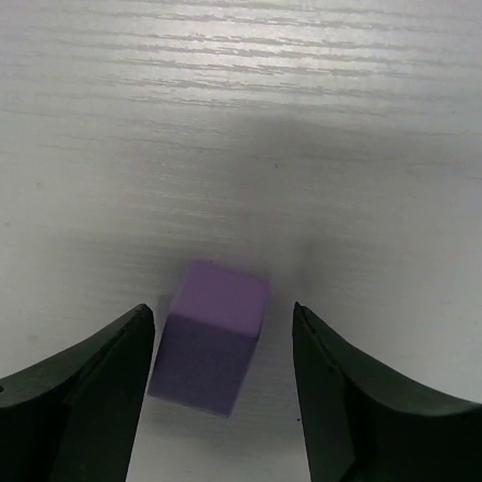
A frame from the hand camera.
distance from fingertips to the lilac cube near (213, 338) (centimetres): 1.5
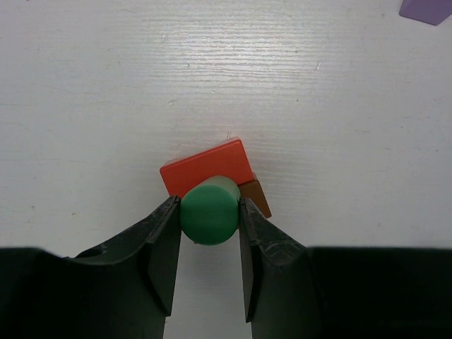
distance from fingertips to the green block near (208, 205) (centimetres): 1.1
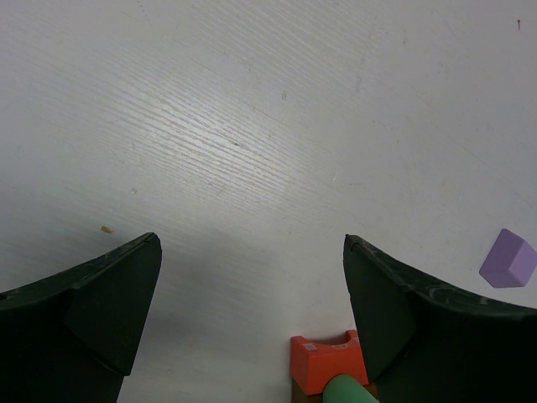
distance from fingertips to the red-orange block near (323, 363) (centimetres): 13.1
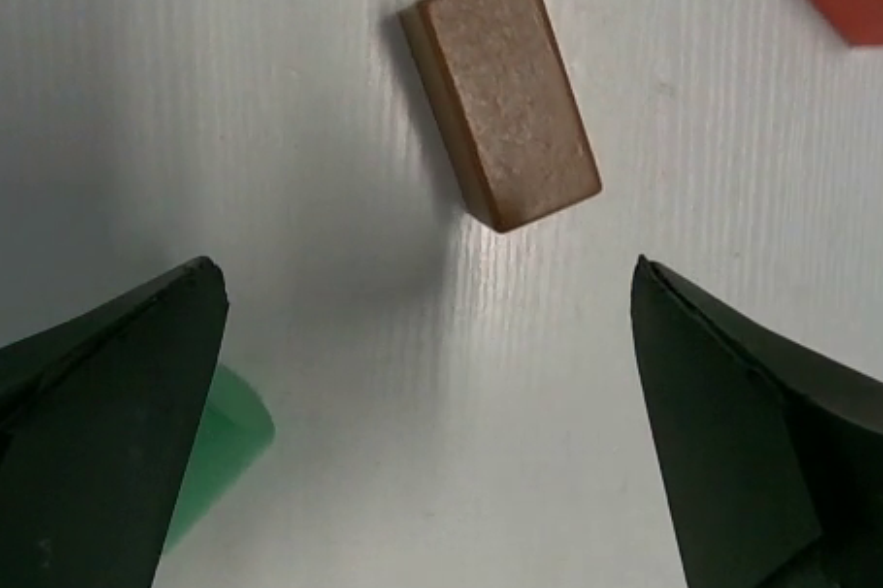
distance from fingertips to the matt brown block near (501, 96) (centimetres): 5.5
